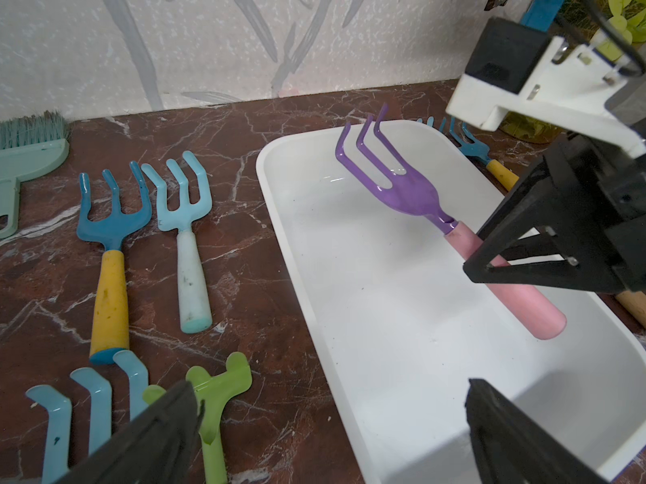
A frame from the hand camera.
Estimate the distance from the camera to the spot at 99,391. Report lengths in mm. Leave out the unit. 220
Estimate the distance from the camera to the spot at 41,51. Report lengths in mm. Leave out the unit. 365
Estimate the distance from the camera to the spot at 58,142. Report lengths in mm. Leave out the unit. 359
Estimate the distance from the camera to the spot at 93,402. Report lengths in mm. Leave out the unit. 215
